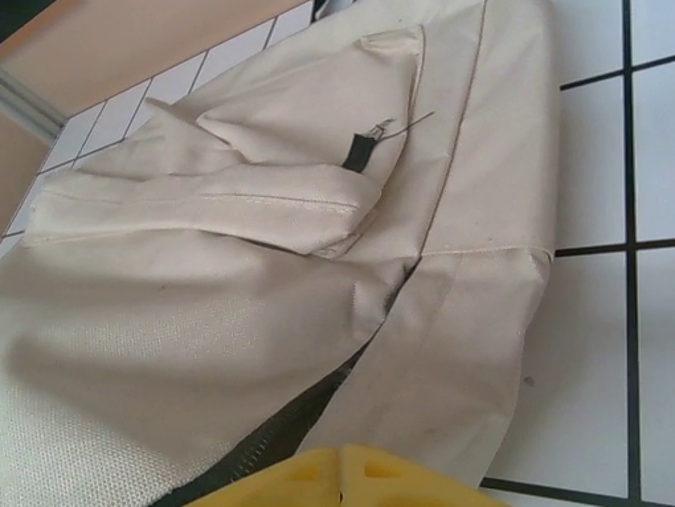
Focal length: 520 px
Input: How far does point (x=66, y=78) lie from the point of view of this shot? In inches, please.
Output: 28.5
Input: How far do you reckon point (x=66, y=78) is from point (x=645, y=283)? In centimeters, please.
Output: 76.0
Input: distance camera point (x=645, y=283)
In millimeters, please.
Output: 205
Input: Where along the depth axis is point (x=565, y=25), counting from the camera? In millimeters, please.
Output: 300
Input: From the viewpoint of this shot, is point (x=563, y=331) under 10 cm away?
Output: no
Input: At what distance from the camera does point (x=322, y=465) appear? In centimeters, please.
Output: 8.0
